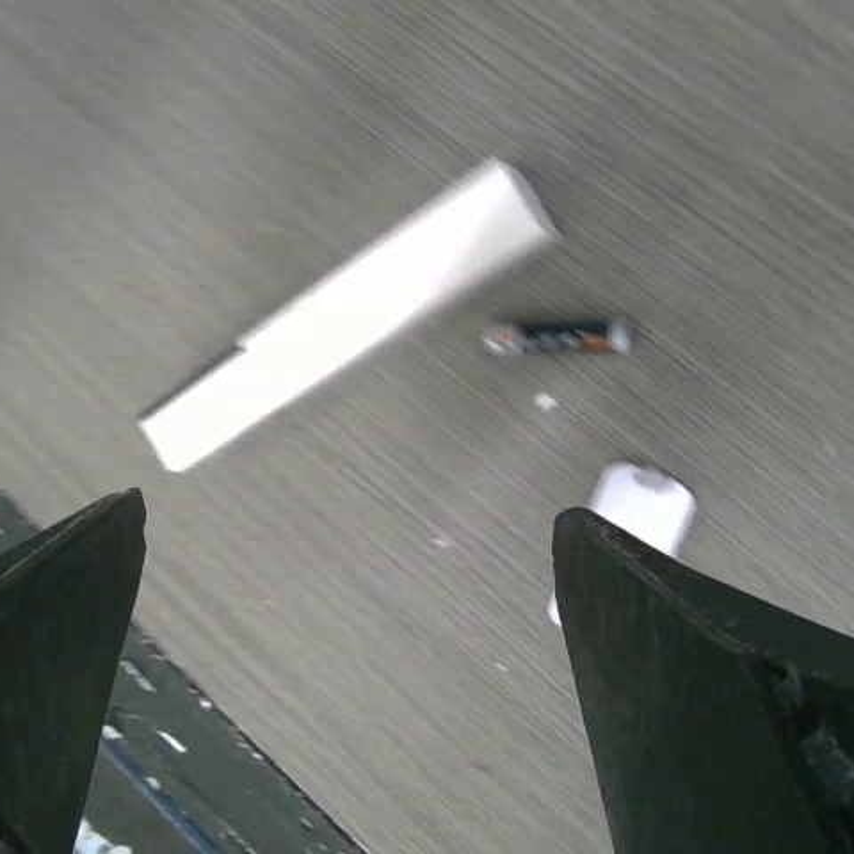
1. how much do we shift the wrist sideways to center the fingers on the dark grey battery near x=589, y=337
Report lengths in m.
right 0.071
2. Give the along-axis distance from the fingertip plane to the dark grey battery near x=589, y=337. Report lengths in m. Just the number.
0.086
